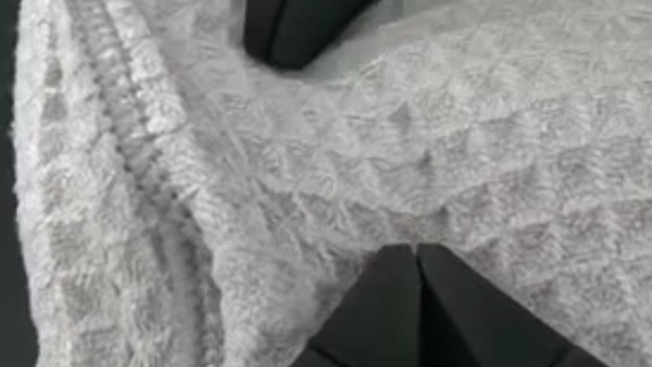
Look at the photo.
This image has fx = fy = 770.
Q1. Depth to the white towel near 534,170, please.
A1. approx. 114 mm

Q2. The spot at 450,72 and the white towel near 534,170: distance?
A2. approx. 22 mm

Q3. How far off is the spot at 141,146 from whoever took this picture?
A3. approx. 119 mm

